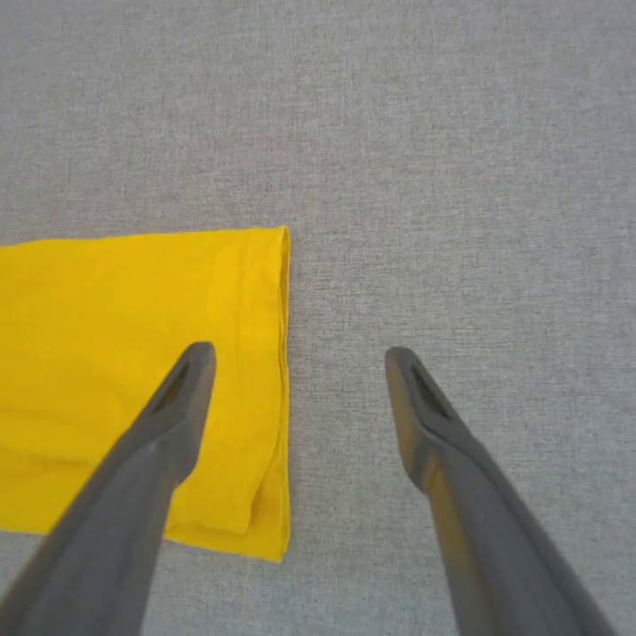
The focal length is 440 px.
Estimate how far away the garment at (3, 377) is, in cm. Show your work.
Actual span ≈ 13.1 cm
Edge pixels: (3, 246), (3, 529)
Span in pixels = 529 − 246 = 283 px
Distance = focal length × actual span ÷ span in pixels = 440 × 13.1 ÷ 283 = 20.4 cm
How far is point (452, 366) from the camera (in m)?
0.170
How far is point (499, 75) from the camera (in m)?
0.186
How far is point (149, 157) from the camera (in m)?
0.204
